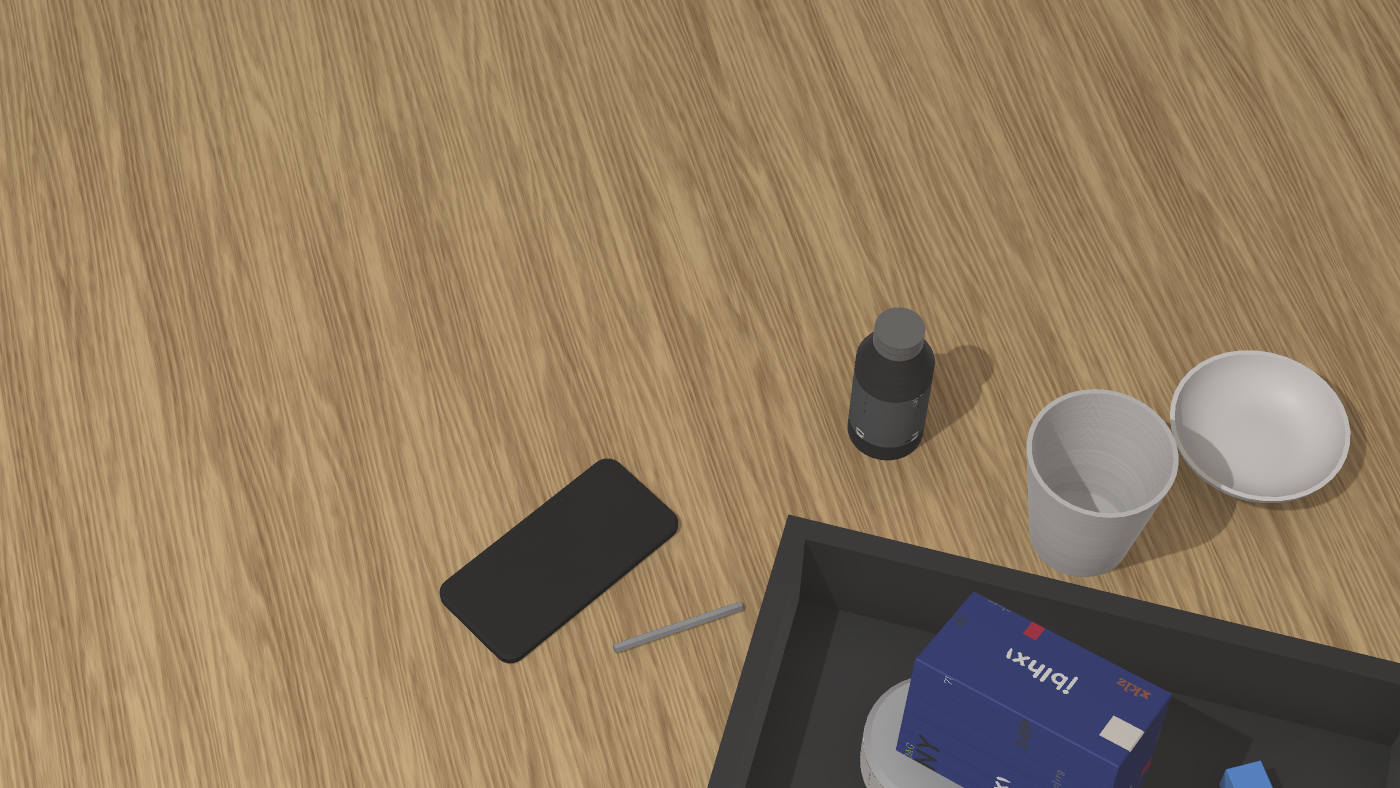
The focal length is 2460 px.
Say the depth of the phone. Round it.

1.5 meters

From the camera, how far is the bottle? Round it.

1.5 meters

In this image, is the bottle narrower than 0.07 meters? (Y/N)

Y

